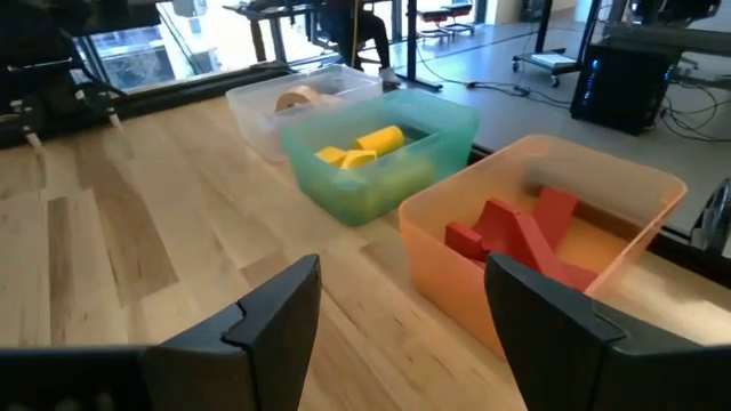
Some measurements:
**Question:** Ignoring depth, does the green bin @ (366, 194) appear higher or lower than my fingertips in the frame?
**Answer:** Higher

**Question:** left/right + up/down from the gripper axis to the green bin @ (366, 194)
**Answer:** Left by 17 mm / down by 50 mm

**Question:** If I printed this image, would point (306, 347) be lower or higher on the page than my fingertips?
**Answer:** Lower

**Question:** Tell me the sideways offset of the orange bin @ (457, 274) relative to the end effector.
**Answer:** Right by 41 mm

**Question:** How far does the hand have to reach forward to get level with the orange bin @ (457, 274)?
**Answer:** 102 mm

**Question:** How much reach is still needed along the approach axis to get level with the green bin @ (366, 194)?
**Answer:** 219 mm

